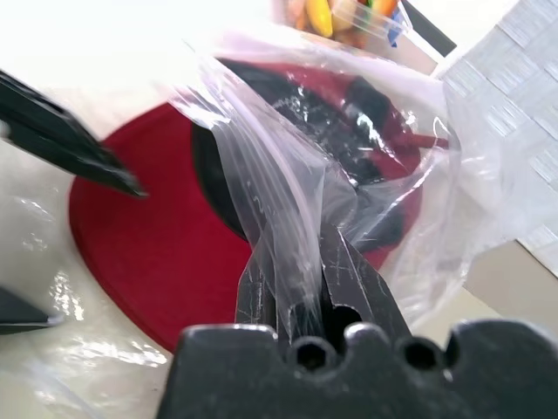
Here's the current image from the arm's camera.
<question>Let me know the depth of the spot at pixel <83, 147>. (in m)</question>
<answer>0.149</answer>
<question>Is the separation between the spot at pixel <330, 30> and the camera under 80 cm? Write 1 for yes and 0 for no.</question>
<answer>1</answer>
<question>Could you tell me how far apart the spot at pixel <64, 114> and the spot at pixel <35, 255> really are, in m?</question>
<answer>0.082</answer>
